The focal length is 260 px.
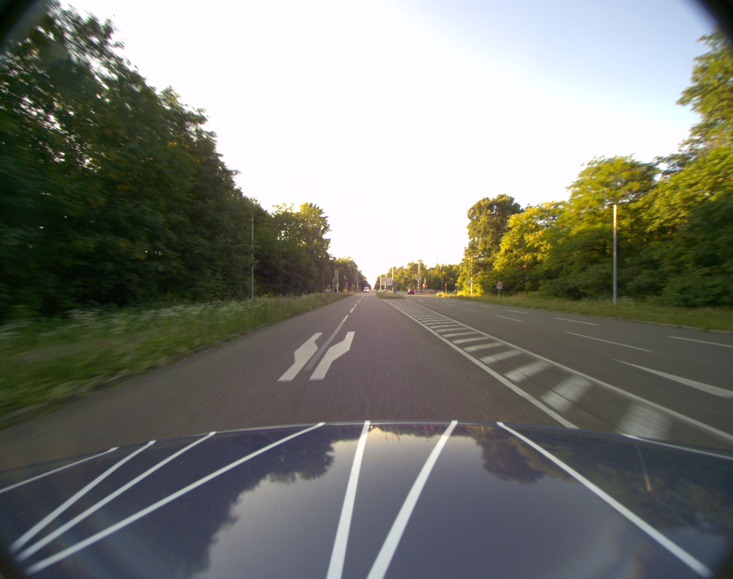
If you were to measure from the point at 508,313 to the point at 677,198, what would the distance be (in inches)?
563

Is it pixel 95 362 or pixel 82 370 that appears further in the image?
pixel 95 362

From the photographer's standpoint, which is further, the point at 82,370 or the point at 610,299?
the point at 610,299

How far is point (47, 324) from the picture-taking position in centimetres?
905

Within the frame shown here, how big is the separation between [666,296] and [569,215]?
11.6m

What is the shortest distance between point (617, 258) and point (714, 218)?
1266 centimetres

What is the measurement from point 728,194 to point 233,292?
32.6 meters

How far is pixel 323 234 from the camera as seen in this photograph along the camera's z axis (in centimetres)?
5014

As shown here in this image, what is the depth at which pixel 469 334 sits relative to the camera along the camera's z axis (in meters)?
9.05

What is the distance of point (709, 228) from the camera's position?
48.5ft

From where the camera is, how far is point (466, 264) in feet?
192

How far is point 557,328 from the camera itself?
1134cm

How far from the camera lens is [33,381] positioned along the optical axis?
13.2 ft

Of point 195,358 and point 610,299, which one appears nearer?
point 195,358

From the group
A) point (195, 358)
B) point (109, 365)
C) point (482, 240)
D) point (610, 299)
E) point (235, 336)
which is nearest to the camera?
point (109, 365)

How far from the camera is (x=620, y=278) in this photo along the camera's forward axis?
21649 mm

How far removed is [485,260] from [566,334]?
153ft

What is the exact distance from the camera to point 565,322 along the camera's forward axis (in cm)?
1378

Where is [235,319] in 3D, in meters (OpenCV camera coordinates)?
(-5.11, 1.05, 9.97)

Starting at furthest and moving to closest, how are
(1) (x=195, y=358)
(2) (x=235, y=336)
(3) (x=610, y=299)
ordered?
(3) (x=610, y=299) > (2) (x=235, y=336) > (1) (x=195, y=358)

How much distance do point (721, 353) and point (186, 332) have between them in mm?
14814

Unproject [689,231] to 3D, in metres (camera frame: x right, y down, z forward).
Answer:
(18.54, -3.49, 14.86)

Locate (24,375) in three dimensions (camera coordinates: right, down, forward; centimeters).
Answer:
(-528, 127, 395)
